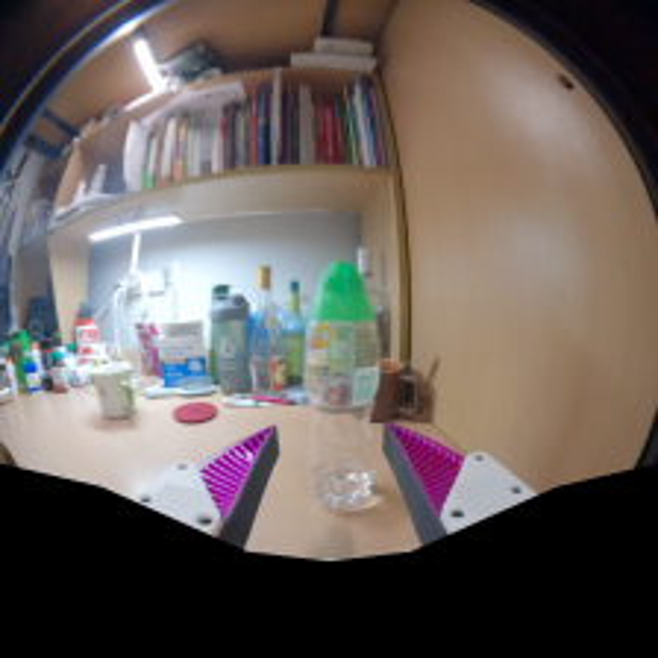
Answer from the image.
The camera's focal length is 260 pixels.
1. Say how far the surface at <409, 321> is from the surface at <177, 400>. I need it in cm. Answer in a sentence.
Taking depth into account, the surface at <409, 321> and the surface at <177, 400> are 51.0 centimeters apart.
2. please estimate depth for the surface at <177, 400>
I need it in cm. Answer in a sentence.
From the lens, the surface at <177, 400> is about 46.6 centimeters away.
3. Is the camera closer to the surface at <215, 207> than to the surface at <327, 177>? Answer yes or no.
no
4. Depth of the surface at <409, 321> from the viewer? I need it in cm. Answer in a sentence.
Relative to the camera, the surface at <409, 321> sits at a depth of 48.0 centimeters.
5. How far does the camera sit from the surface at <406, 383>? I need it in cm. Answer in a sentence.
The image puts the surface at <406, 383> at a depth of 42.4 centimeters.
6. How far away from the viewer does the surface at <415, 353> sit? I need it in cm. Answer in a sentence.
In camera coordinates, the surface at <415, 353> has a depth of 45.9 centimeters.
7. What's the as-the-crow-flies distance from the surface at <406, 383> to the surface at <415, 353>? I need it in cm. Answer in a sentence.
The surface at <406, 383> and the surface at <415, 353> are 6.5 centimeters apart.
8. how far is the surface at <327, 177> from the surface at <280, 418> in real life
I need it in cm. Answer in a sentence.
The distance from the surface at <280, 418> to the surface at <327, 177> is 46.7 centimeters.
